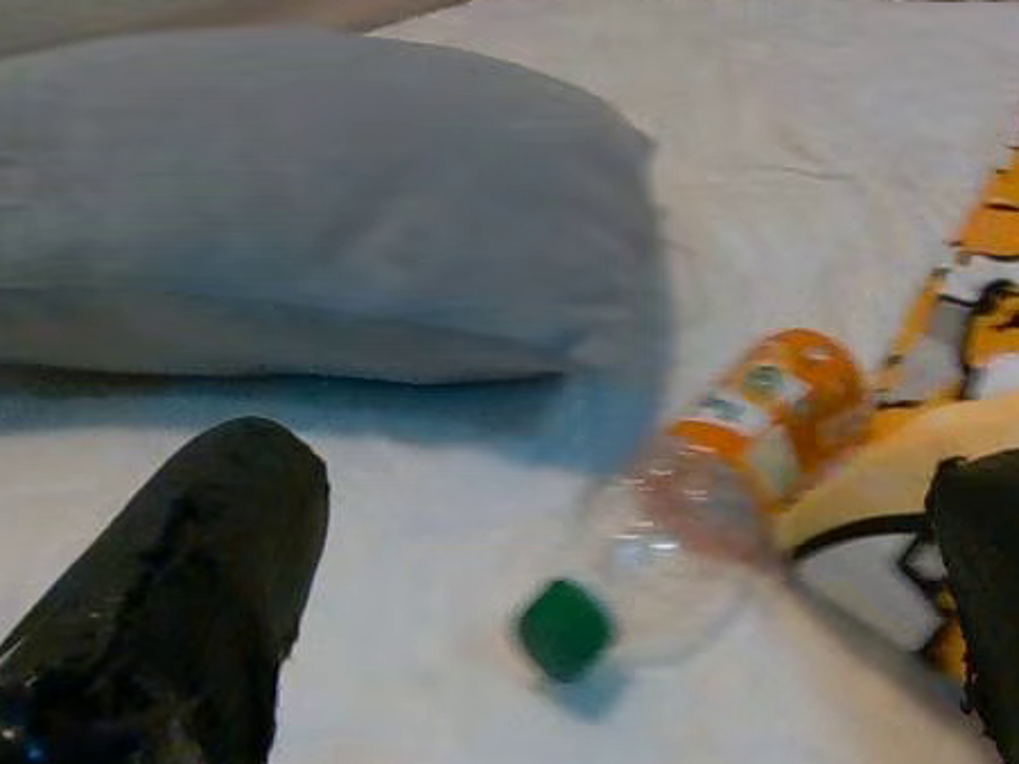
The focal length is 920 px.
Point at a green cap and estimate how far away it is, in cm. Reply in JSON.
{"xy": [565, 627], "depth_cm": 27.6}
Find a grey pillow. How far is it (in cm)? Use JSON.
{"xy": [258, 197], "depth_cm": 35.6}
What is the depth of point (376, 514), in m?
0.370
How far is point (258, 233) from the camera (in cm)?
35.3
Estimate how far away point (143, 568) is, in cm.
6.7
